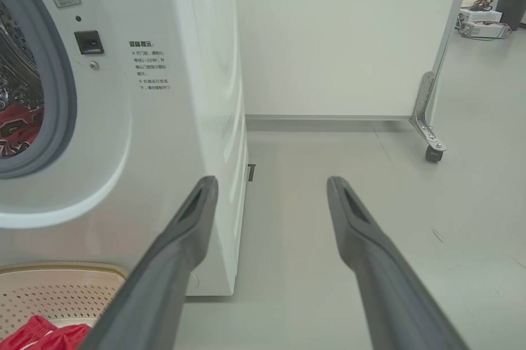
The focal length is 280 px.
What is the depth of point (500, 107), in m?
1.105
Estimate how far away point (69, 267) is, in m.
0.415
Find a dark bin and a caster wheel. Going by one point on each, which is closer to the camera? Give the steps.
Dark bin: at (513, 1), depth ≈ 205.9 cm
Caster wheel: at (435, 154), depth ≈ 81.2 cm
Comparison: 81.2 < 205.9
Closer: caster wheel
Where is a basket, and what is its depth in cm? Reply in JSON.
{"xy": [62, 291], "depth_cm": 43.1}
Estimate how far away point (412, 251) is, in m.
0.584
